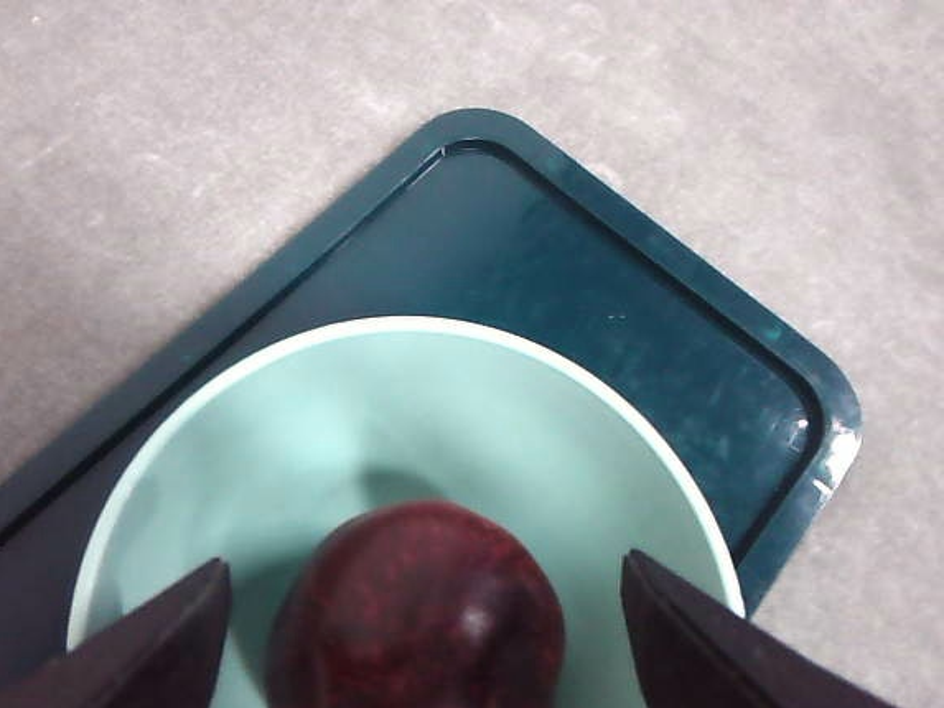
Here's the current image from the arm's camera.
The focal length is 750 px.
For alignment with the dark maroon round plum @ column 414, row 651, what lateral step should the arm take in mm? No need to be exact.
4 mm to the left
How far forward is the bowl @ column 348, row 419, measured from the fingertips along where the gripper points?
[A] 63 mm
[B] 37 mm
[A]
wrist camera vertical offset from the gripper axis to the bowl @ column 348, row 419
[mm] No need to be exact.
2 mm up
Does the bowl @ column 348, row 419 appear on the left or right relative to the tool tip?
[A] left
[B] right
[A]
